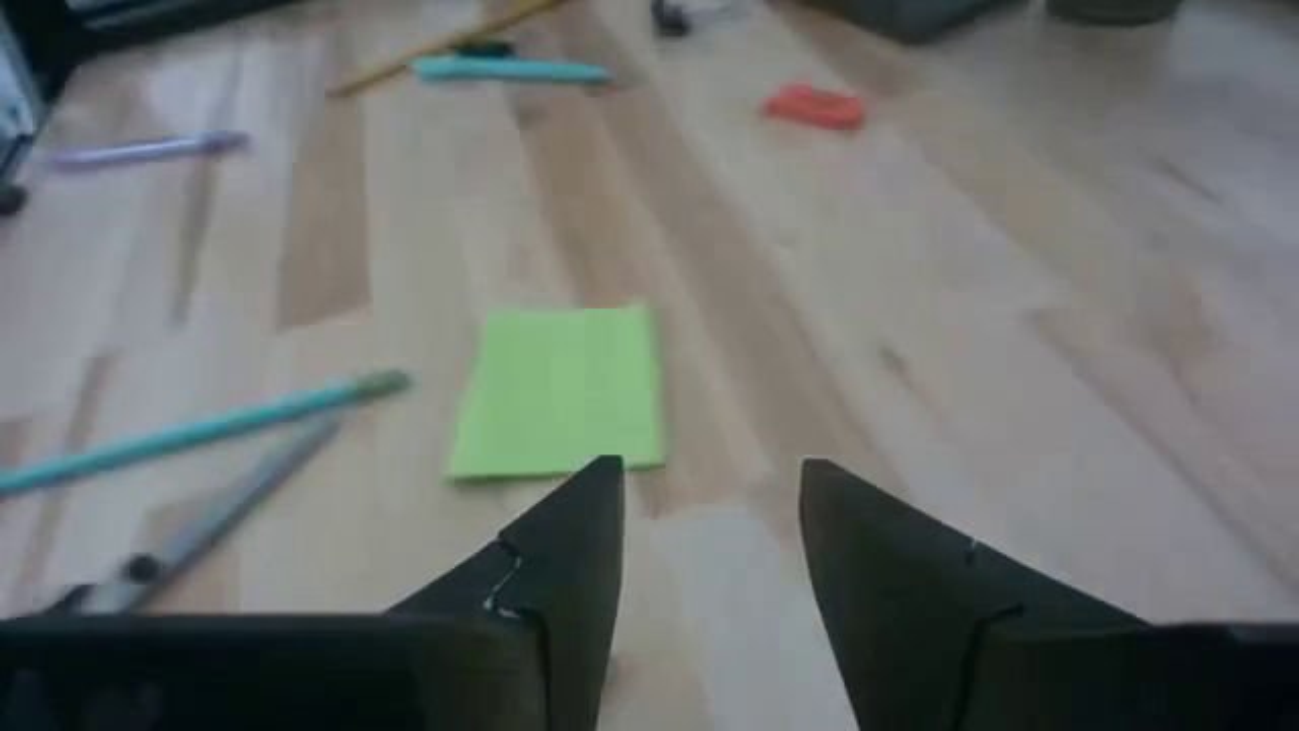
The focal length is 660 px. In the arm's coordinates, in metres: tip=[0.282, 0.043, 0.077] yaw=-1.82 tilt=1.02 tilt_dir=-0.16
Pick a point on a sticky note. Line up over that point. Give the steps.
Sticky note: at (563, 392)
Where the gripper would land: (735, 643)
Error right in the image ≈ -0.058 m
Error up in the image ≈ 0.090 m
Image right, in the arm's axes = (cos(yaw), sin(yaw)) = (cos(-1.82), sin(-1.82)) = (-0.247, -0.969)
Image up, in the arm's axes = (-sin(yaw), cos(yaw)) = (0.969, -0.247)
Move = error right × image right + error up × image up = -0.058 × (-0.247, -0.969) + 0.090 × (0.969, -0.247) = (0.102, 0.034) m
New position = tip + move = (0.282, 0.043) + (0.102, 0.034) = (0.384, 0.077) m
Length of the move = √(0.102² + 0.034²) = 0.108 m
Lined up before the move (within 0.02 m)? 0.108 ≥ 0.02, so no
